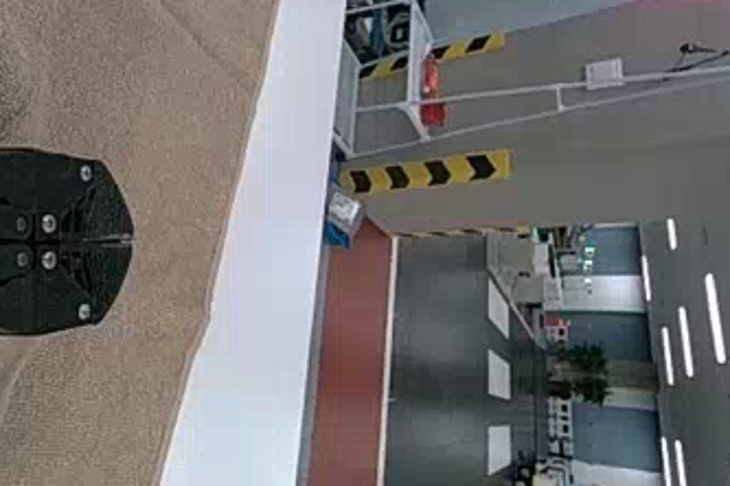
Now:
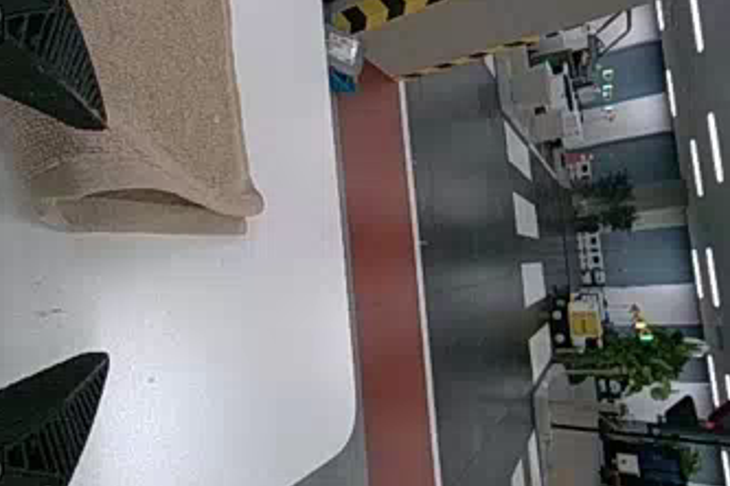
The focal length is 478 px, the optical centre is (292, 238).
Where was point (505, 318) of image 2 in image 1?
[466, 485]
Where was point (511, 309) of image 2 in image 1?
[474, 476]
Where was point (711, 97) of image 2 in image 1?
[683, 293]
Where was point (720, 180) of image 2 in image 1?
[689, 375]
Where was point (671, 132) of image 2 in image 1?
[645, 315]
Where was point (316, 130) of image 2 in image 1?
[283, 442]
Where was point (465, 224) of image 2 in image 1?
[437, 380]
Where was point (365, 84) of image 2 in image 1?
[360, 239]
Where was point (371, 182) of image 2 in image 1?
[349, 333]
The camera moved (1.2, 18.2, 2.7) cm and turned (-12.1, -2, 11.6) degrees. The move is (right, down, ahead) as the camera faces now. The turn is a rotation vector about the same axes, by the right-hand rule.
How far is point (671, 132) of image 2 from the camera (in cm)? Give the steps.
Same point in image 1: (645, 315)
Lens distortion: small
Without the rotation = (645, 315) rotated by (12.1, 2, -11.6) degrees = (671, 138)
Parallax in y = 138 - 132 = 6 px, too small to triangulate
Estimated depth ≈ 1175.5 cm
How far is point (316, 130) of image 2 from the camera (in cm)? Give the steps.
Same point in image 1: (283, 442)
Lens distortion: small
Without the rotation = (283, 442) rotated by (12.1, 2, -11.6) degrees = (329, 328)
Parallax in y = 328 - 130 = 198 px
Pixels from centre = 328 - 238 = 90 px
Depth = (focal length * move down - pixels from centre * move ahead) / parallax = (478 * 18.2 - 90 * 2.7) / 198 = (8699.6 - 243) / 198 = 8456.6 / 198 = 42.7 cm
